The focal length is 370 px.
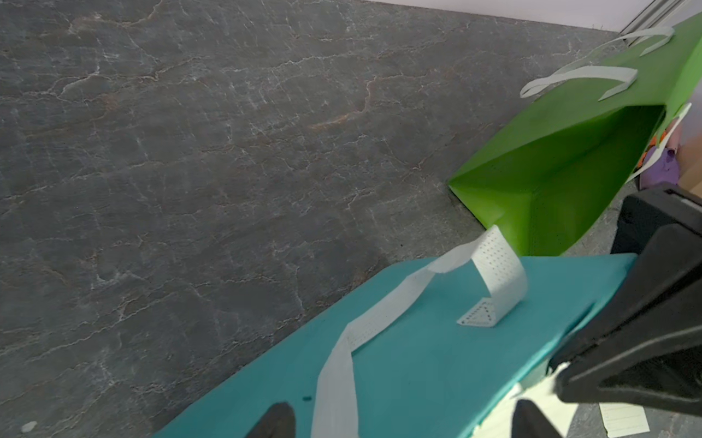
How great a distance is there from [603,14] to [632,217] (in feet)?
2.436

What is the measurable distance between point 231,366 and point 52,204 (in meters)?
0.191

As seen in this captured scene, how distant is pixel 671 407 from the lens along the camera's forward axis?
12.6cm

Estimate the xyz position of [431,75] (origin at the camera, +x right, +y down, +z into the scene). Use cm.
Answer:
(11.6, -18.9, 50.5)

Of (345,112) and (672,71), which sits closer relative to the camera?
(672,71)

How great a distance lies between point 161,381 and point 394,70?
0.410m

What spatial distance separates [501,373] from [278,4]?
1.592 ft

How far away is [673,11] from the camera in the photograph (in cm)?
65.1

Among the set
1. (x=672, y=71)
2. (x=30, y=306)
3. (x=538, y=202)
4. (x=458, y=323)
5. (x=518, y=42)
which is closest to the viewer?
(x=458, y=323)

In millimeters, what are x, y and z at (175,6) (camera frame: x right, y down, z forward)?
(-189, -220, 430)

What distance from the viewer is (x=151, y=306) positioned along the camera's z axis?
0.322 meters

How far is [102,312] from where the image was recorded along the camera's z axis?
0.313 m

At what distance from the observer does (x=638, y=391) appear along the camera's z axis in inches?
4.84

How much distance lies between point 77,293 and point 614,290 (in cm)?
36.0

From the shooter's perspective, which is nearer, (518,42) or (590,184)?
(590,184)

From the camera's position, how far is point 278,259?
362 millimetres

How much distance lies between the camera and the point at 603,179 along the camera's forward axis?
30.9cm

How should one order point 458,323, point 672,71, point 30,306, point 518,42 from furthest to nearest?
point 518,42, point 30,306, point 672,71, point 458,323

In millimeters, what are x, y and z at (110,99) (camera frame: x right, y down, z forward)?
(-222, -106, 375)

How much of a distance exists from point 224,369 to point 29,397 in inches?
4.85

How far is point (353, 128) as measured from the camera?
1.434ft

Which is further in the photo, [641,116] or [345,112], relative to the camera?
[345,112]

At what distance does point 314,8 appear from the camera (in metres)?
0.490
